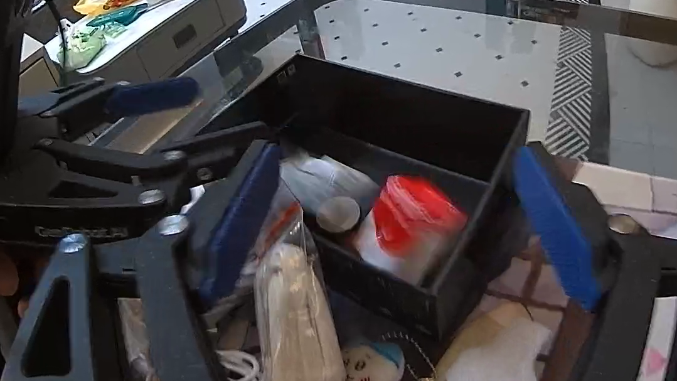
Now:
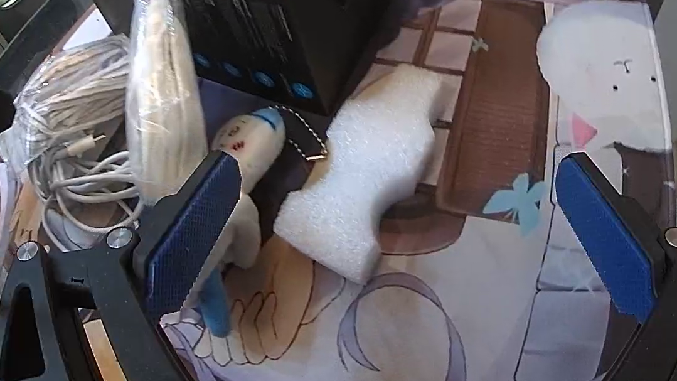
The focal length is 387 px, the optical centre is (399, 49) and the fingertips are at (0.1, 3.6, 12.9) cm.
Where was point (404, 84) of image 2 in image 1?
[515, 334]
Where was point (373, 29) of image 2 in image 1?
[487, 260]
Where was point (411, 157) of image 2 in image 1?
out of view
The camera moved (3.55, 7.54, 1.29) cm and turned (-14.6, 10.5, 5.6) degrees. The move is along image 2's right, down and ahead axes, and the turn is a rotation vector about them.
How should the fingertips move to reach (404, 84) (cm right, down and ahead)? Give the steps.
Same point in image 1: (515, 334)
Lens distortion: too large to triangulate
Depth ≈ 16.3 cm
Right of the camera = (x − centre x) × depth / focal length = (404 − 399) × 16.3 / 387 = 0.2 cm
Down from the camera = (y − centre y) × depth / focal length = (84 − 49) × 16.3 / 387 = 1.5 cm
From the fingertips = (right, down, depth) − fingertips = (0.2, 1.5, 16.3) − (0.1, 3.6, 12.9) = (0.1, -2.1, 3.4) cm
Between the fingers? no
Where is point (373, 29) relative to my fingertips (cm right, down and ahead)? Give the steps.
Same point in image 1: (487, 260)
Lens distortion: too large to triangulate
Depth ≈ 21.2 cm
Right of the camera = (x − centre x) × depth / focal length = (373 − 399) × 21.2 / 387 = -1.4 cm
Down from the camera = (y − centre y) × depth / focal length = (29 − 49) × 21.2 / 387 = -1.1 cm
From the fingertips = (right, down, depth) − fingertips = (-1.4, -1.1, 21.2) − (0.1, 3.6, 12.9) = (-1.5, -4.7, 8.3) cm
Between the fingers? no
